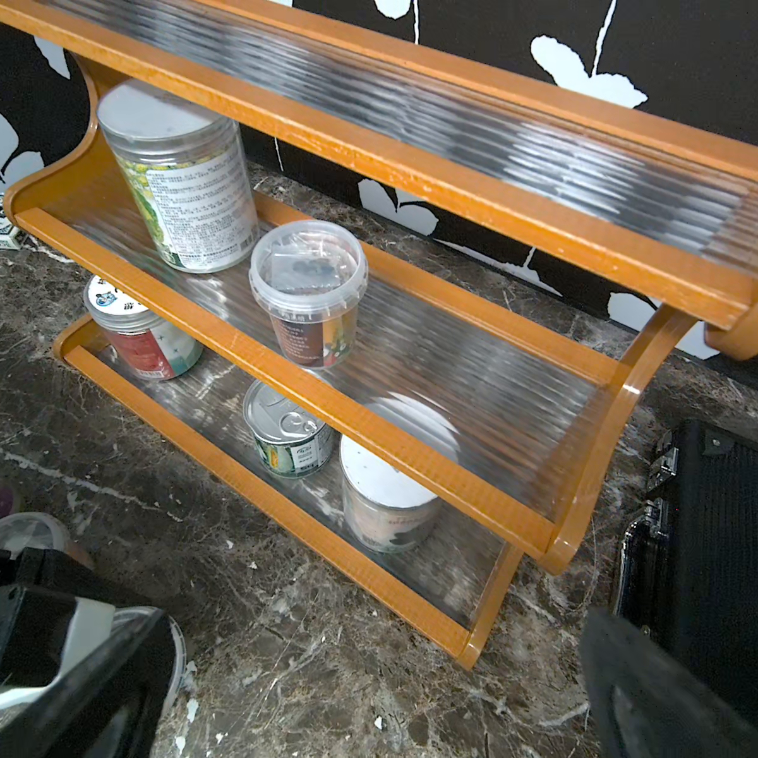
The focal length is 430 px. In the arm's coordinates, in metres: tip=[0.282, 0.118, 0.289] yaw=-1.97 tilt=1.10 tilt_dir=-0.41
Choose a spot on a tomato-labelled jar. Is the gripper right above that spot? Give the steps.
Tomato-labelled jar: pixel (159, 351)
Going straight down, the gripper lands at: (362, 699)
Gap right in the picture ~ -0.205 m
Gap up in the picture ~ 0.257 m
Picture right, in the arm's axes = (cos(yaw), sin(yaw)) = (cos(-1.97), sin(-1.97)) = (-0.389, -0.921)
Picture up, in the arm's axes = (-sin(yaw), cos(yaw)) = (0.921, -0.389)
Move = gap right * picture right + gap up * picture up = -0.205 * (-0.389, -0.921) + 0.257 * (0.921, -0.389) = (0.316, 0.089) m
New position = tip + move = (0.282, 0.118) + (0.316, 0.089) = (0.598, 0.207) m
Length of the move = sqrt(0.316**2 + 0.089**2) = 0.328 m
Lined up (within 0.02 m)? 0.328 >= 0.02, so no
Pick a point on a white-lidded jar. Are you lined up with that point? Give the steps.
White-lidded jar: pixel (176, 146)
Going straight down, the gripper lands at: (362, 699)
Gap right in the picture ~ -0.121 m
Gap up in the picture ~ 0.246 m
Picture right, in the arm's axes = (cos(yaw), sin(yaw)) = (cos(-1.97), sin(-1.97)) = (-0.389, -0.921)
Picture up, in the arm's axes = (-sin(yaw), cos(yaw)) = (0.921, -0.389)
Move = gap right * picture right + gap up * picture up = -0.121 * (-0.389, -0.921) + 0.246 * (0.921, -0.389) = (0.274, 0.016) m
New position = tip + move = (0.282, 0.118) + (0.274, 0.016) = (0.556, 0.134) m
Length of the move = sqrt(0.274**2 + 0.016**2) = 0.274 m
Lined up (within 0.02 m)? 0.274 >= 0.02, so no
